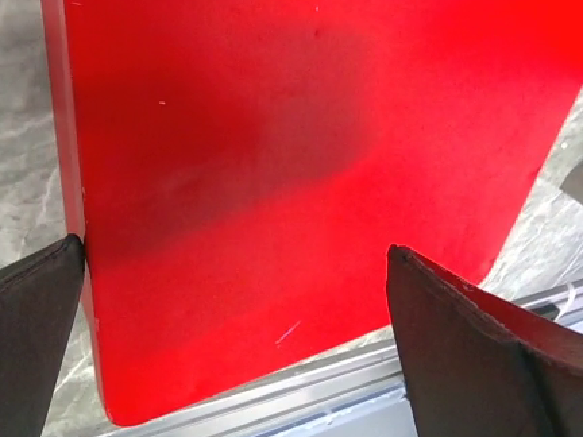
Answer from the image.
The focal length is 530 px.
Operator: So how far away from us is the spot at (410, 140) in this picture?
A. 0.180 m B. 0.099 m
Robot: A
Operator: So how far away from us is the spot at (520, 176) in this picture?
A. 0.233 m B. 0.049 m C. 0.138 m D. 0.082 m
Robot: A
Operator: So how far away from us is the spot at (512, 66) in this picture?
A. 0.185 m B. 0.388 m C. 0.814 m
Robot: A
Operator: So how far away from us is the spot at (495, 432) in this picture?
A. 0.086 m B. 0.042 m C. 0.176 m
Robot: A
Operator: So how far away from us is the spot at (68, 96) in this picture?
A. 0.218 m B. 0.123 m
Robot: B
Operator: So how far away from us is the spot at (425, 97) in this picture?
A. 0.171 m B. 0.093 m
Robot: A
